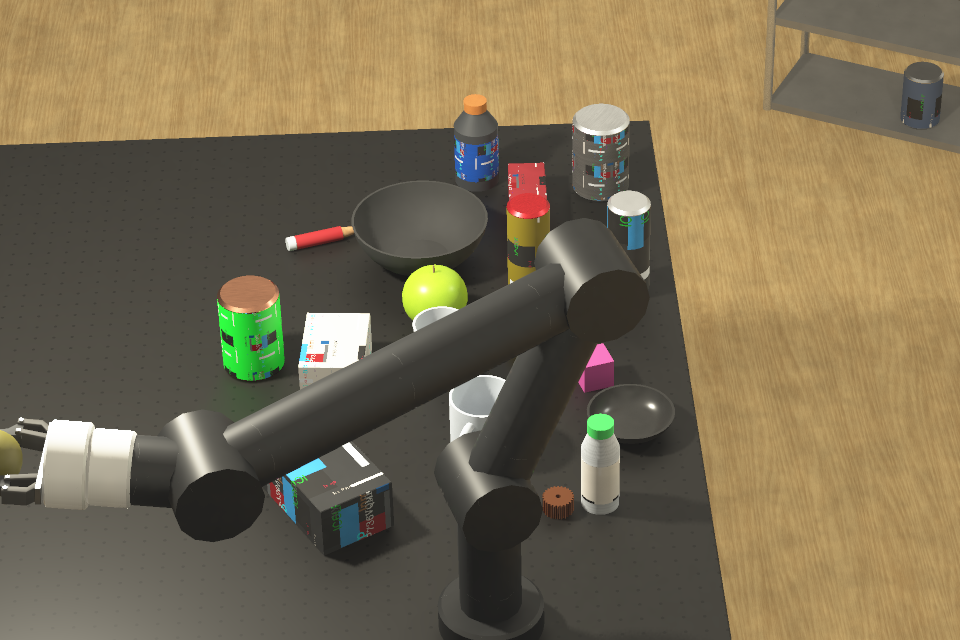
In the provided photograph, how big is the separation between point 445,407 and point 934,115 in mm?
2160

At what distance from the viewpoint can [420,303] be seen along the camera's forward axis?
130.05 inches

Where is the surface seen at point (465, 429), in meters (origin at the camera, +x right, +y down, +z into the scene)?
(-0.016, 0.124, 3.080)

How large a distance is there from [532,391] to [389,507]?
0.380 m

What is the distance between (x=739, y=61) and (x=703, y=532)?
2478mm

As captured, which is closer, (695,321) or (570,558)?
(570,558)

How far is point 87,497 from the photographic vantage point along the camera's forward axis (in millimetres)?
2555

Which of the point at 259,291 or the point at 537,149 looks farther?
the point at 537,149

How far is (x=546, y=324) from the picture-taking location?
2.647 meters

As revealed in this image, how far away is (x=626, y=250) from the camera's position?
10.948ft

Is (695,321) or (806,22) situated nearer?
(695,321)

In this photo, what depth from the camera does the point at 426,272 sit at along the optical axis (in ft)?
10.885

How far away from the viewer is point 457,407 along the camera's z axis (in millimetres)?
3149

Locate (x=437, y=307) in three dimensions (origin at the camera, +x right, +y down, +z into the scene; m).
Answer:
(-0.051, -0.015, 3.243)

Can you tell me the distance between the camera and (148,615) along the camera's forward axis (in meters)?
2.947

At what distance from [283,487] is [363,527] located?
10.4cm

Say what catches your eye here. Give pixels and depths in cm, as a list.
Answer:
- can [251,328]: 321.9 cm
- marker [318,237]: 348.4 cm

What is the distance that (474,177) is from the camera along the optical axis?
357.3 cm
